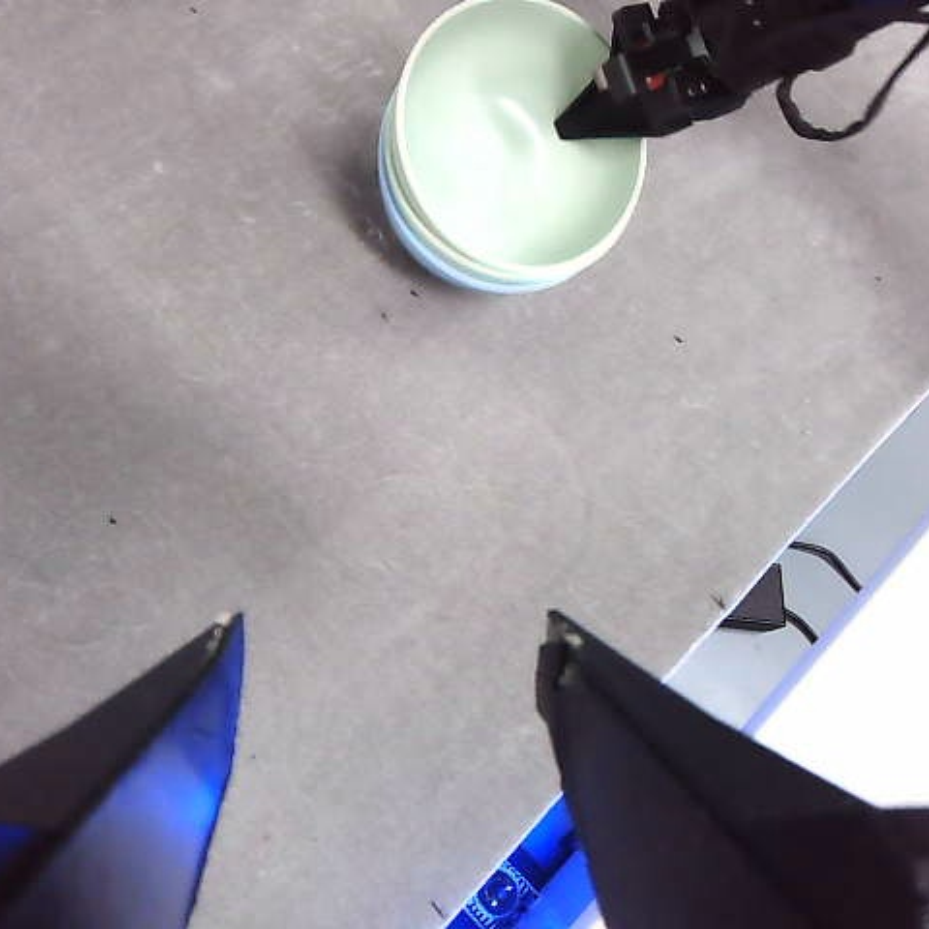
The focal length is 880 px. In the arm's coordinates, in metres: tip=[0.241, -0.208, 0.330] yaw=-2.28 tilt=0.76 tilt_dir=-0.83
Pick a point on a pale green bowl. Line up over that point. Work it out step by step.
Pale green bowl: at (531, 204)
Going straight down, the gripper lands at: (316, 775)
Offset right in the picture ≈ 0.109 m
Offset up in the picture ≈ 0.304 m
Picture right, in the arm's axes = (cos(yaw), sin(yaw)) = (cos(-2.28), sin(-2.28)) = (-0.651, -0.759)
Picture up, in the arm's axes = (-sin(yaw), cos(yaw)) = (0.759, -0.651)
Move = offset right × picture right + offset up × picture up = 0.109 × (-0.651, -0.759) + 0.304 × (0.759, -0.651) = (0.160, -0.281) m
Target = tip + move = (0.241, -0.208) + (0.160, -0.281) = (0.401, -0.489) m
Length of the move = √(0.160² + (-0.281)²) = 0.323 m
Lined up before moving (within 0.02 m)? 0.323 ≥ 0.02, so no
